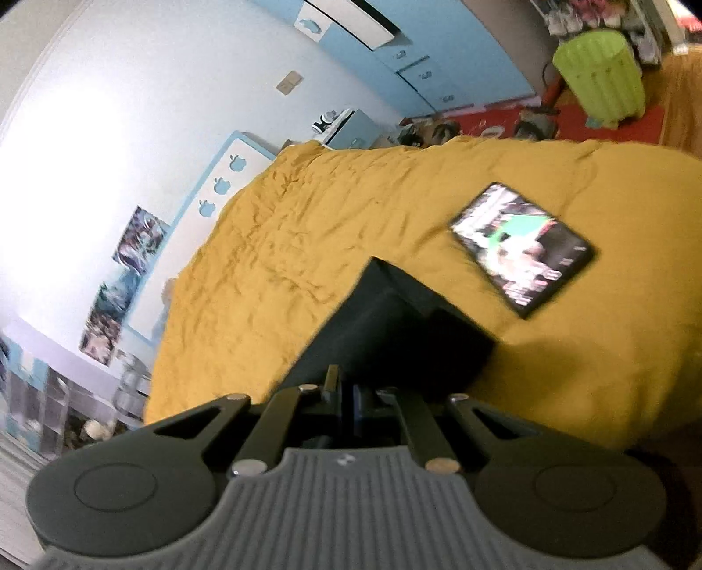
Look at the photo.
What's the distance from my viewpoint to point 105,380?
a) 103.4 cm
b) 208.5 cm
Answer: b)
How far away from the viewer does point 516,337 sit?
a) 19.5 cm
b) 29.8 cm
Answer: a)
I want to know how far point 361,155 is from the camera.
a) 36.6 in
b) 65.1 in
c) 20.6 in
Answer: a)
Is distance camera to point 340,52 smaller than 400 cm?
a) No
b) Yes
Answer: b)
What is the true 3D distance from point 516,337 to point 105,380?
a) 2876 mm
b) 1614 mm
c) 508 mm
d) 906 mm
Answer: a)
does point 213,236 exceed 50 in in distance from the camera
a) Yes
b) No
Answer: a)
